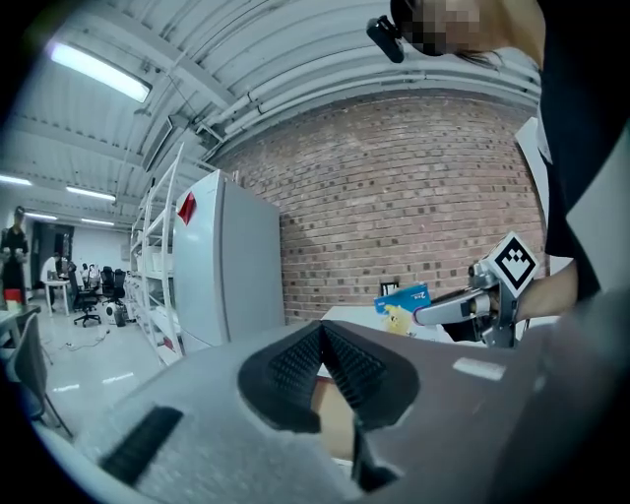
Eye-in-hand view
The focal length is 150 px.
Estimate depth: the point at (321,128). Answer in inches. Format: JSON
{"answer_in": 43.1}
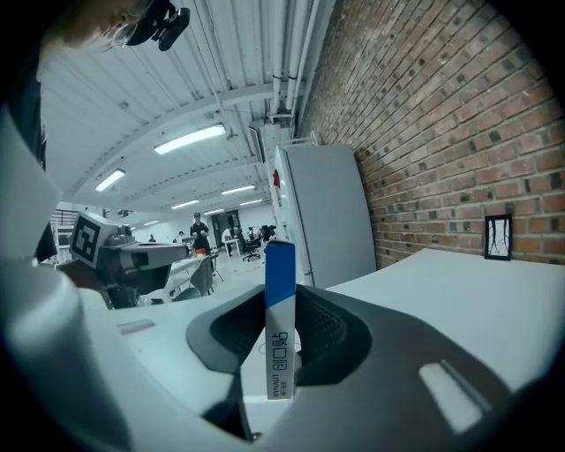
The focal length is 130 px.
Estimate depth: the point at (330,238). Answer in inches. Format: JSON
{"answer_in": 32.0}
